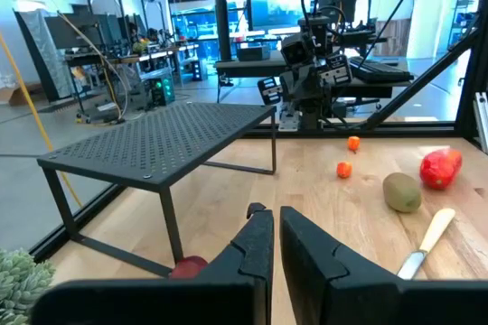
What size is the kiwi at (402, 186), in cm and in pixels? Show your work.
True size ≈ 6.0 cm
Endpoints: (402, 173), (402, 211)
Apparent size = 211 - 173 = 38 px
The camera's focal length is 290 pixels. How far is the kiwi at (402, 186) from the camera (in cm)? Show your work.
Distance from the camera = focal length × true size / apparent size = 290 × 6.0 / 38 = 45.8 cm
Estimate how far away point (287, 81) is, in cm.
56.5
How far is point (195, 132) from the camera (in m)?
0.44
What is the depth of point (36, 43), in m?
4.61
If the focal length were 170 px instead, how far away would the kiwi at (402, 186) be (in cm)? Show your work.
Distance from the camera = focal length × true size / apparent size = 170 × 6.0 / 38 = 26.8 cm
